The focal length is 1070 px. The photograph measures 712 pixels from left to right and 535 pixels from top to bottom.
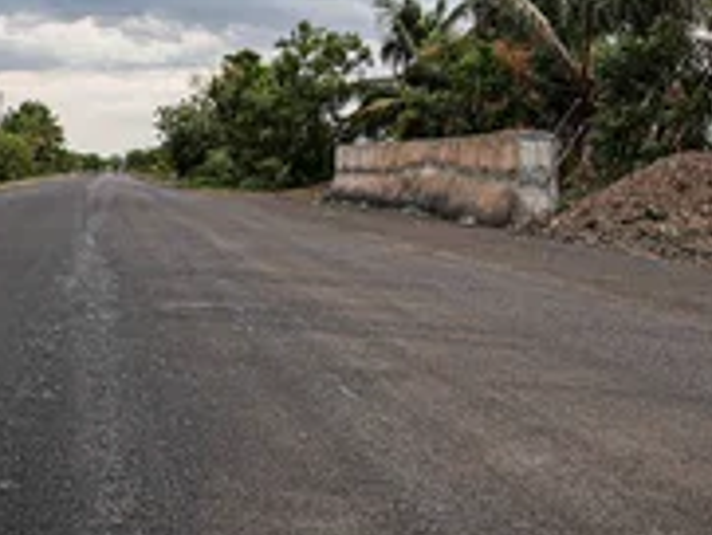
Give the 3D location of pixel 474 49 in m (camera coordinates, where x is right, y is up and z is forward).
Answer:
(2.84, 5.62, 28.13)

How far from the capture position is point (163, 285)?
9083 mm

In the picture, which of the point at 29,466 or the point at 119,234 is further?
the point at 119,234

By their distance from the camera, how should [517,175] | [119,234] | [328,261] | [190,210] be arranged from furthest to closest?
1. [190,210]
2. [517,175]
3. [119,234]
4. [328,261]

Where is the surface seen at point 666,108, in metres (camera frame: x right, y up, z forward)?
(6.04, 3.32, 23.29)

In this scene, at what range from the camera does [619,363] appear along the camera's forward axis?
6371 millimetres

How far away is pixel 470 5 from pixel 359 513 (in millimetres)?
32669

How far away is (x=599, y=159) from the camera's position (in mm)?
25246

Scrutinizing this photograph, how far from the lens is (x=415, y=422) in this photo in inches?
186

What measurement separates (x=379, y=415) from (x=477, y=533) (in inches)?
56.6

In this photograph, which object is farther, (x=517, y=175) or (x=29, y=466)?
(x=517, y=175)

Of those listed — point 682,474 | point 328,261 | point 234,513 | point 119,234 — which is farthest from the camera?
point 119,234

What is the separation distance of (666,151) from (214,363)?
19190mm

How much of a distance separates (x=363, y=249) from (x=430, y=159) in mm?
10553

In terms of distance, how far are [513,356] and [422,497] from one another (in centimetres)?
278

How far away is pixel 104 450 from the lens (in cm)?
403

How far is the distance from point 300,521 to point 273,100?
4099 cm

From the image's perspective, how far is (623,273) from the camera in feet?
37.7

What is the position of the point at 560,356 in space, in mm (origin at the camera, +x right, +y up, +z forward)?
(1083, -471, 6506)

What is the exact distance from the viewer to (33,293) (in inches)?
328

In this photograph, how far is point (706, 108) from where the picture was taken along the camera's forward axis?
917 inches

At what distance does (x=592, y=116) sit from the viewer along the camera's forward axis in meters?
27.1

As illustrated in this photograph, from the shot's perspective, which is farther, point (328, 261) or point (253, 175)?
point (253, 175)
